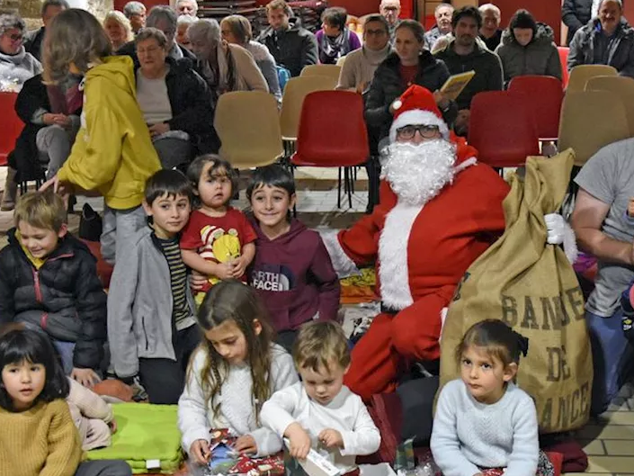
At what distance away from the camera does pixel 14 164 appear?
7.20 metres

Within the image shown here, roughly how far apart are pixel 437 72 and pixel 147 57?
1967 mm

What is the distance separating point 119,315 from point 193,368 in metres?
0.80

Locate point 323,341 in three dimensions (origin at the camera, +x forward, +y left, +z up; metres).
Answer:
(3.43, -0.02, -0.32)

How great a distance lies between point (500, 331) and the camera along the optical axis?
3344mm

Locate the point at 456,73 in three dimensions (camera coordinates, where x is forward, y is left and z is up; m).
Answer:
(7.71, -0.98, 1.15)

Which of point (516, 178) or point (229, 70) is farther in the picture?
point (229, 70)

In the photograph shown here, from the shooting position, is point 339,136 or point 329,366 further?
point 339,136

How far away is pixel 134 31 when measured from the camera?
10002 millimetres

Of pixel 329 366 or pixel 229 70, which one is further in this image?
pixel 229 70

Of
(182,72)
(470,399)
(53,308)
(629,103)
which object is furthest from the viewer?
(629,103)

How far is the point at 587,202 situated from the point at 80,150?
2159 mm

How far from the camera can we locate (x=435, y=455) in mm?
3405

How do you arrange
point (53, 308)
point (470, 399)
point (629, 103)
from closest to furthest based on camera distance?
point (470, 399) < point (53, 308) < point (629, 103)

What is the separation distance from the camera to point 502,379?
132 inches

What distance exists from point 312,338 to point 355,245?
0.87 metres

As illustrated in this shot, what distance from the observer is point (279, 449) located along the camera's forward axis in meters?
3.56

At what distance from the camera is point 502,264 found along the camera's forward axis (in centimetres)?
368

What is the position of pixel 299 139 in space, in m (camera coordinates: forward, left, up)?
(7.36, 0.12, 0.65)

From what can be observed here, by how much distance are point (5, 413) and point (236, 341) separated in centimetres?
74

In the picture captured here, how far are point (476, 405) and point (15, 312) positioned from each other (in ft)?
6.39

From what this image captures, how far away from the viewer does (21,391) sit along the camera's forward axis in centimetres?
330

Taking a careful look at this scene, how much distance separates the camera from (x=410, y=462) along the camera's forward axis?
12.5 ft
